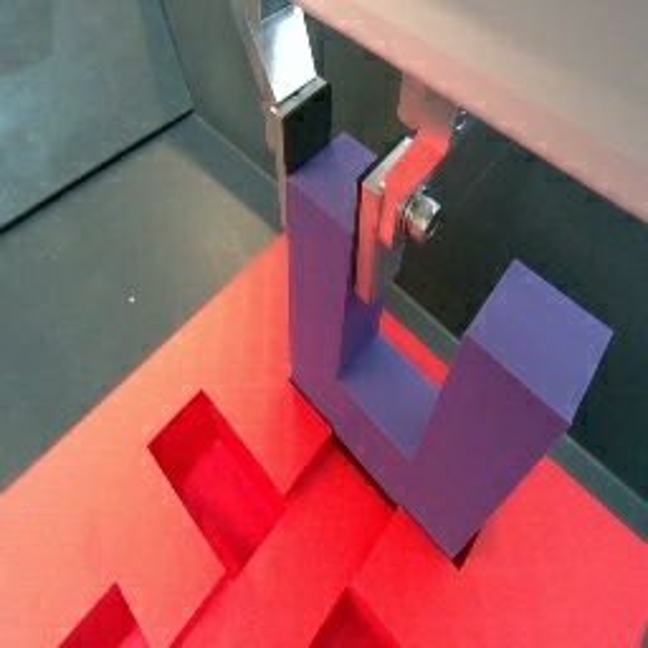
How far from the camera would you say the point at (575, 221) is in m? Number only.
0.219
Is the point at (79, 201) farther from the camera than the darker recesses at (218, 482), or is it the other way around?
point at (79, 201)
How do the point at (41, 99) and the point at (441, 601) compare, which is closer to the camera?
point at (441, 601)
